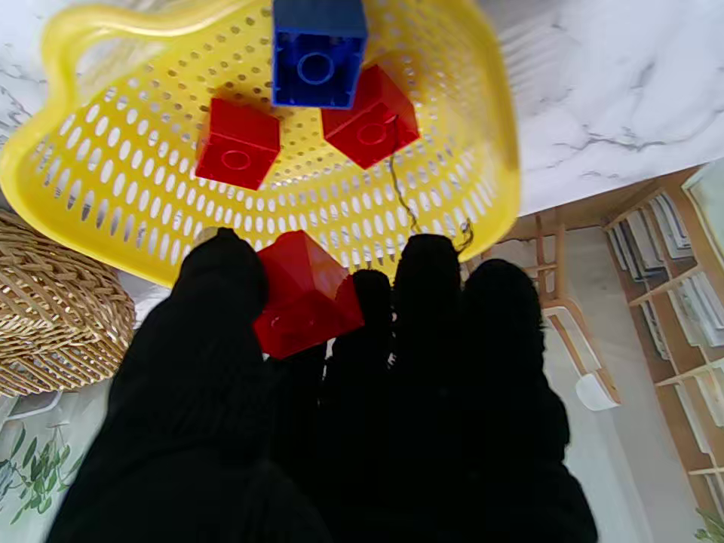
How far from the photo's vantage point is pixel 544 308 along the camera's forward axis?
634 millimetres

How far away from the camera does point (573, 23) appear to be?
0.179 meters

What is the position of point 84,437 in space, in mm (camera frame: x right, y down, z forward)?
(-514, 306, 712)

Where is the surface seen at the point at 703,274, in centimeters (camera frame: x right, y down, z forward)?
(48.0, 0.6, 61.3)

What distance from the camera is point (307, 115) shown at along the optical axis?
7.72 inches

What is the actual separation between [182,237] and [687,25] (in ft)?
0.804

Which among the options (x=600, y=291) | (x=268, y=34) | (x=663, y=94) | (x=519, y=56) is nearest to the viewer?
(x=268, y=34)

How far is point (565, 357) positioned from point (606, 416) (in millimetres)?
89

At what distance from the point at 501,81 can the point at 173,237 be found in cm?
15.9

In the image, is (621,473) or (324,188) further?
(621,473)

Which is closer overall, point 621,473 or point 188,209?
point 188,209

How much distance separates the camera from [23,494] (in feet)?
2.335

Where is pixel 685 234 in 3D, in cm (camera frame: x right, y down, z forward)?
(47.8, -5.5, 64.6)

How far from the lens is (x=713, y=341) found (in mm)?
572

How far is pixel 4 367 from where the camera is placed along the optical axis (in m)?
0.382

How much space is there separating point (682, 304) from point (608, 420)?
19.8 cm

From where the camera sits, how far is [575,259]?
66.3 centimetres

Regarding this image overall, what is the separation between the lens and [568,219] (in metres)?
0.682

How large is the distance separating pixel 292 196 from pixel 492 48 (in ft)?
0.511

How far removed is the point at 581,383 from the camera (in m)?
0.586

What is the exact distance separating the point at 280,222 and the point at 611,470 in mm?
540

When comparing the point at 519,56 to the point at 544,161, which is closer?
the point at 519,56

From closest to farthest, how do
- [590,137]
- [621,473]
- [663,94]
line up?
[663,94] < [590,137] < [621,473]
